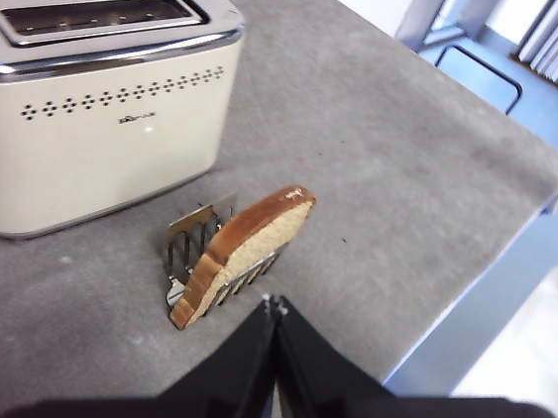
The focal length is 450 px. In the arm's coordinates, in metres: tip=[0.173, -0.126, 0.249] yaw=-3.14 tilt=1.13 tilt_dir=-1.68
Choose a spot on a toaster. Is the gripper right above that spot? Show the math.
Toaster: at (80, 121)
Spot straight below the gripper: below the image
Gap right in the image ~ -0.122 m
Gap up in the image ~ 0.210 m
Image right, in the arm's axes = (cos(yaw), sin(yaw)) = (cos(-3.14), sin(-3.14)) = (-1.000, -0.002)
Image up, in the arm's axes = (-sin(yaw), cos(yaw)) = (0.002, -1.000)
Move = gap right * image right + gap up * image up = -0.122 * (-1.000, -0.002) + 0.210 * (0.002, -1.000) = (0.122, -0.210) m
New position = tip + move = (0.173, -0.126) + (0.122, -0.210) = (0.295, -0.336) m
Length of the move = sqrt(0.122**2 + (-0.210)**2) = 0.243 m
Lined up (within 0.02 m)? 0.243 >= 0.02, so no
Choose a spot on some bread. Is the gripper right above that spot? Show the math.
Bread: at (245, 248)
Spot straight below the gripper: below the image
Gap right in the image ~ 0.008 m
Gap up in the image ~ 0.134 m
Image right, in the arm's axes = (cos(yaw), sin(yaw)) = (cos(-3.14), sin(-3.14)) = (-1.000, -0.002)
Image up, in the arm's axes = (-sin(yaw), cos(yaw)) = (0.002, -1.000)
Move = gap right * image right + gap up * image up = 0.008 * (-1.000, -0.002) + 0.134 * (0.002, -1.000) = (-0.008, -0.134) m
New position = tip + move = (0.173, -0.126) + (-0.008, -0.134) = (0.165, -0.260) m
Length of the move = sqrt((-0.008)**2 + (-0.134)**2) = 0.134 m
Lined up (within 0.02 m)? 0.134 >= 0.02, so no
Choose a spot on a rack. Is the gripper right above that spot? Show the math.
Rack: at (193, 242)
Spot straight below the gripper: below the image
Gap right in the image ~ -0.029 m
Gap up in the image ~ 0.220 m
Image right, in the arm's axes = (cos(yaw), sin(yaw)) = (cos(-3.14), sin(-3.14)) = (-1.000, -0.002)
Image up, in the arm's axes = (-sin(yaw), cos(yaw)) = (0.002, -1.000)
Move = gap right * image right + gap up * image up = -0.029 * (-1.000, -0.002) + 0.220 * (0.002, -1.000) = (0.029, -0.220) m
New position = tip + move = (0.173, -0.126) + (0.029, -0.220) = (0.202, -0.346) m
Length of the move = sqrt(0.029**2 + (-0.220)**2) = 0.222 m
Lined up (within 0.02 m)? 0.222 >= 0.02, so no
